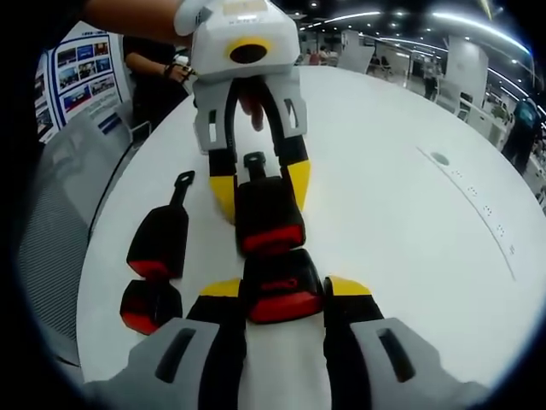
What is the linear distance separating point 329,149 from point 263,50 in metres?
0.185

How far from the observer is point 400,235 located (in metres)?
0.143

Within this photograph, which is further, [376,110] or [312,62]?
[312,62]

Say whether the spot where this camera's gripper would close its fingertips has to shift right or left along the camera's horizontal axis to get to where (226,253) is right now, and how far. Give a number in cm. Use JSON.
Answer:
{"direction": "left", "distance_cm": 4.9}

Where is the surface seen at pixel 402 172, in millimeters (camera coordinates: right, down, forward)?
(171, -43, 206)

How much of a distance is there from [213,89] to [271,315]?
0.169m

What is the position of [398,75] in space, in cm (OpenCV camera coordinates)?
(326.0, -347.0, 313.7)

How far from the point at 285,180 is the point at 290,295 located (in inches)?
3.79

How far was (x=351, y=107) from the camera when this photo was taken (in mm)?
389

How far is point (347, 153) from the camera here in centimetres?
24.1

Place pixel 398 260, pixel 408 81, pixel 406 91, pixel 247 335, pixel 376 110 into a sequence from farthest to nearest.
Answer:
pixel 408 81, pixel 406 91, pixel 376 110, pixel 398 260, pixel 247 335

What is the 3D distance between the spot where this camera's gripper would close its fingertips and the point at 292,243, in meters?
0.034

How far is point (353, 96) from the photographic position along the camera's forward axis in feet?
1.511

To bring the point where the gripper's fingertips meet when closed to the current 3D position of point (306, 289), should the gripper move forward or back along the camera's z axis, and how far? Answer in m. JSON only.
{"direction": "back", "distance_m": 0.024}

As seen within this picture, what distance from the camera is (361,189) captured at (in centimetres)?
18.9

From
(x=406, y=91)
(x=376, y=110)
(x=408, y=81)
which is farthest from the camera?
(x=408, y=81)

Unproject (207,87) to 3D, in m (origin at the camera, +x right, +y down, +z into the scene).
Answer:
(-0.057, -0.093, 0.116)

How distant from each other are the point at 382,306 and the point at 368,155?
208 mm

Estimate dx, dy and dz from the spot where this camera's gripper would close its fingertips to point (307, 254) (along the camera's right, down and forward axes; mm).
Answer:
(17, -26, -1)

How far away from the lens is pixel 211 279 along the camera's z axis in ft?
0.431

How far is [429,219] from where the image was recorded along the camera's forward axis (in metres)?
0.150

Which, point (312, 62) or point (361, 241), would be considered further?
point (312, 62)

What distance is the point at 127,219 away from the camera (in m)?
0.188

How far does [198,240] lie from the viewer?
159 mm

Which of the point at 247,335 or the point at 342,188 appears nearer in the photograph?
the point at 247,335

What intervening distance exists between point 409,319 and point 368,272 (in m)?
0.056

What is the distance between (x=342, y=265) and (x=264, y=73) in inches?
6.54
